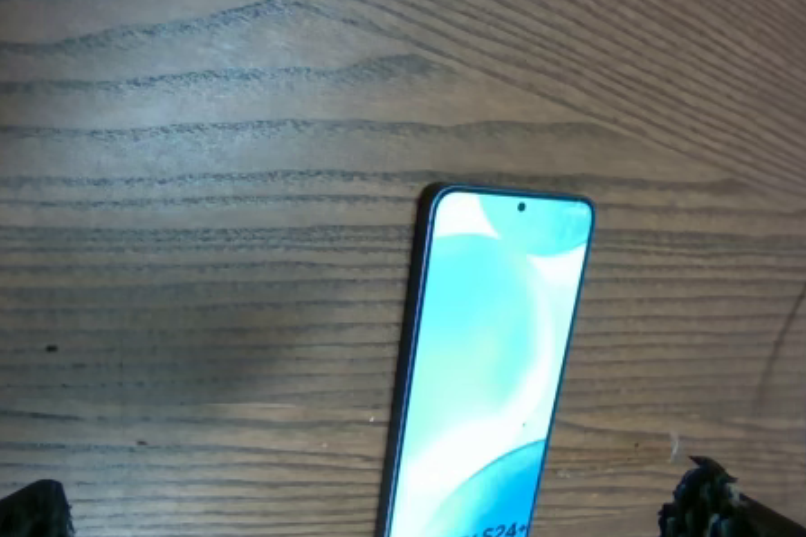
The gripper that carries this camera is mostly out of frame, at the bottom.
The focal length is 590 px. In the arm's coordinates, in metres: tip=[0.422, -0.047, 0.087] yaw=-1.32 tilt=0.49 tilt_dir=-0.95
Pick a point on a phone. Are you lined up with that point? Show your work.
Phone: pixel (500, 238)
Spot straight below the gripper: (210, 336)
Gap right in the image ≈ 0.100 m
Gap up in the image ≈ 0.025 m
Image right, in the arm's axes = (cos(yaw), sin(yaw)) = (cos(-1.32), sin(-1.32)) = (0.248, -0.969)
Image up, in the arm's axes = (-sin(yaw), cos(yaw)) = (0.969, 0.248)
Move = gap right × image right + gap up × image up = 0.100 × (0.248, -0.969) + 0.025 × (0.969, 0.248) = (0.049, -0.091) m
New position = tip + move = (0.422, -0.047) + (0.049, -0.091) = (0.471, -0.138) m
Distance to move = √(0.049² + (-0.091)²) = 0.103 m
Lined up (within 0.02 m)? 0.103 ≥ 0.02, so no
